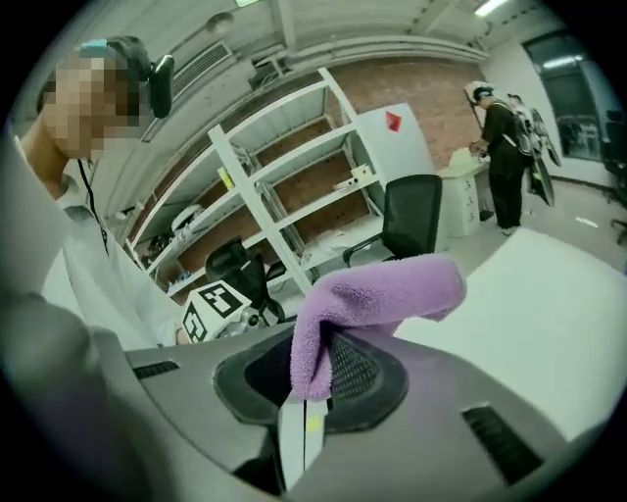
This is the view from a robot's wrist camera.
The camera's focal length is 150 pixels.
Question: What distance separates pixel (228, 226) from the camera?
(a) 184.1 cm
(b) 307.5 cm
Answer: a

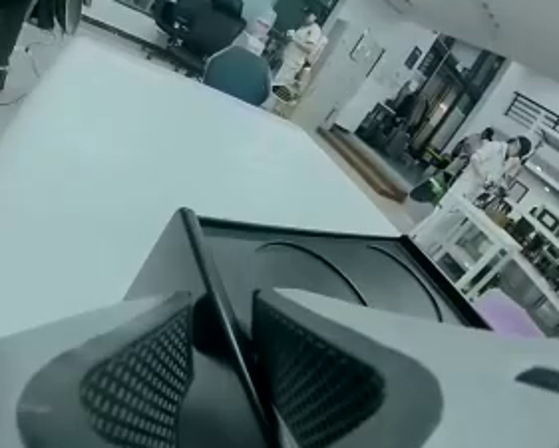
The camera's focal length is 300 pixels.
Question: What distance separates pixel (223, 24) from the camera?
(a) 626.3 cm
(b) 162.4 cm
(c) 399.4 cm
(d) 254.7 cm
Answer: d

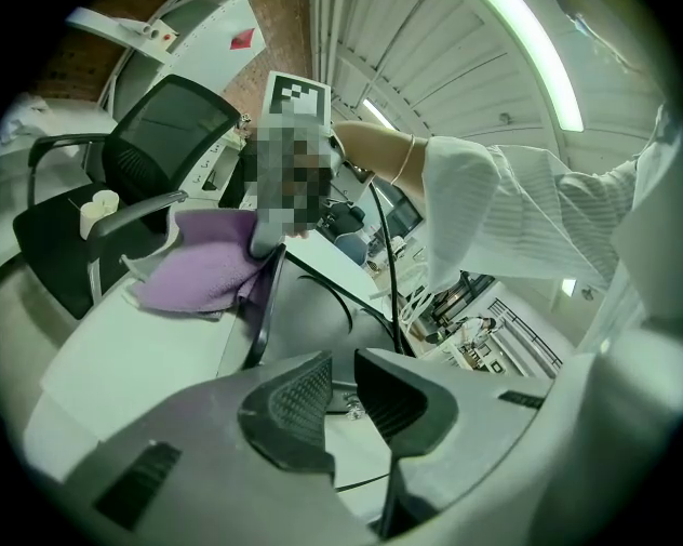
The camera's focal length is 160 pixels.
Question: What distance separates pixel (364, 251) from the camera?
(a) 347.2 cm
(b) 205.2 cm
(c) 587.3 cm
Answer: b

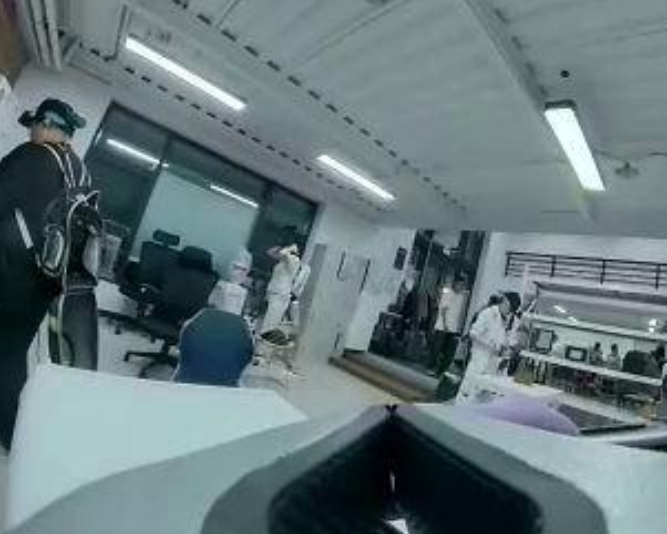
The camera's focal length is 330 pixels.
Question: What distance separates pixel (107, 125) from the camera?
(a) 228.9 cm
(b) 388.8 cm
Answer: b

